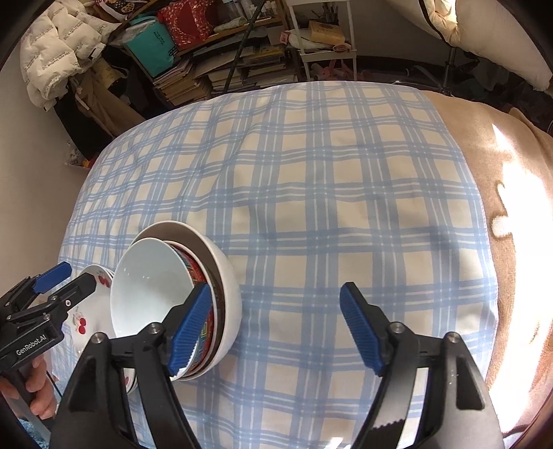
Query: Is the distance from the camera to point (367, 247) greater than the distance to point (230, 209)?
a: Yes
b: No
Result: b
Query: What distance separates the white bowl at (145, 290) from the camera?
a: 0.165m
b: 0.292m
Result: a
Query: how far away is point (106, 238) from the blue checked cloth at (311, 207)
a: 0.161m
b: 0.039m
c: 0.079m
d: 0.329m
Result: d
